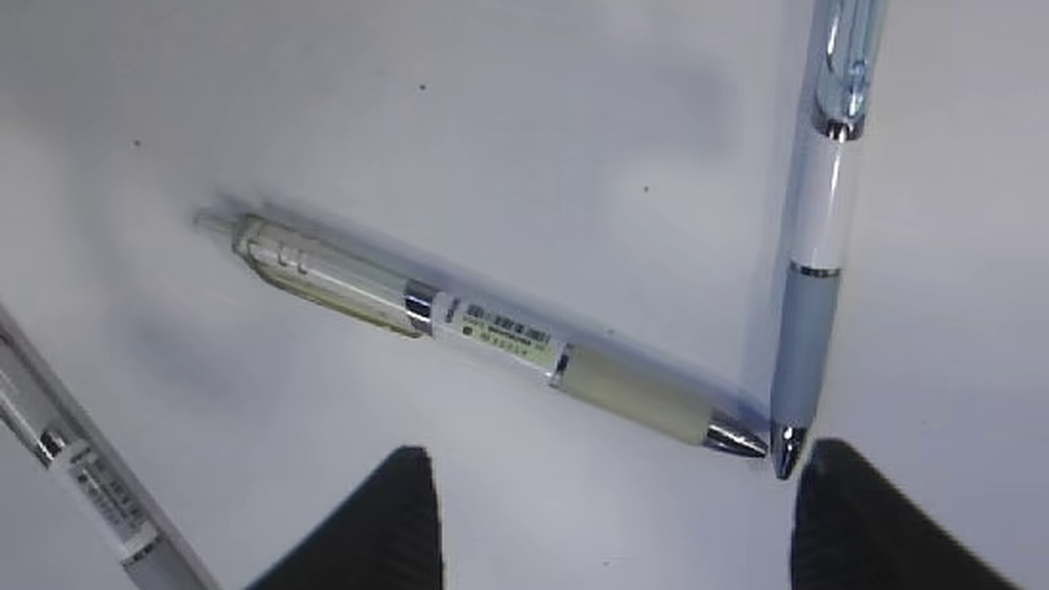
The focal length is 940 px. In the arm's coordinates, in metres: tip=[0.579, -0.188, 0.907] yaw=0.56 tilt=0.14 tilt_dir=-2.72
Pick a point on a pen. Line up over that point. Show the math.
Pen: at (855, 6)
Spot straight below the gripper: (668, 195)
Gap right in the picture ≈ 0.038 m
Gap up in the picture ≈ 0.044 m
Picture right, in the arm's axes = (cos(yaw), sin(yaw)) = (cos(0.56), sin(0.56)) = (0.847, 0.531)
Picture up, in the arm's axes = (-sin(yaw), cos(yaw)) = (-0.531, 0.847)
Move = gap right × picture right + gap up × picture up = 0.038 × (0.847, 0.531) + 0.044 × (-0.531, 0.847) = (0.009, 0.057) m
New position = tip + move = (0.579, -0.188) + (0.009, 0.057) = (0.588, -0.131) m
Distance to move = √(0.009² + 0.057²) = 0.058 m
Already lined up (within 0.02 m)? 0.058 ≥ 0.02, so no
